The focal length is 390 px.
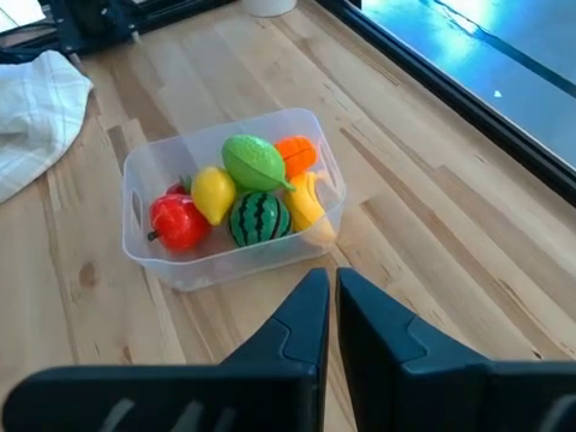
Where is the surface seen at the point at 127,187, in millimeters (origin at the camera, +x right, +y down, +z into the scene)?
(-154, -27, 381)

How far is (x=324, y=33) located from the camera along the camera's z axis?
65.5 centimetres

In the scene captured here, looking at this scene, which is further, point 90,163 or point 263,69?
point 263,69

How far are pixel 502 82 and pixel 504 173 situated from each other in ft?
6.77

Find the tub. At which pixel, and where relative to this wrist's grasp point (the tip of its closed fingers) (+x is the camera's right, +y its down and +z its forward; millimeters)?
(227, 197), offset (-72, -37, 271)

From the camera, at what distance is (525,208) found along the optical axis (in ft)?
1.31

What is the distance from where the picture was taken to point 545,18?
95.77 inches

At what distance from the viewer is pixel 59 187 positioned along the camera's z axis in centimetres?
50.3

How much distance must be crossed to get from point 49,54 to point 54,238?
0.34 m

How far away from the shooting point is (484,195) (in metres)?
0.42

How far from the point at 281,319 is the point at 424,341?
1.01 inches

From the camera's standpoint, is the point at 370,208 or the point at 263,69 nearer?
the point at 370,208

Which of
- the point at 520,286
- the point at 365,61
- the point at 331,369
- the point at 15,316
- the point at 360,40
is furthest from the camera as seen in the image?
the point at 360,40

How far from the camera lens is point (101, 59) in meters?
0.69

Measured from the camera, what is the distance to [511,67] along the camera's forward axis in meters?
2.19

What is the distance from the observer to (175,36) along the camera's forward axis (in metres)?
0.71

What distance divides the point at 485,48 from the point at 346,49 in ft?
7.18

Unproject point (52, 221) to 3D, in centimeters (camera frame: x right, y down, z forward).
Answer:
(-27.9, 0.6, 46.8)
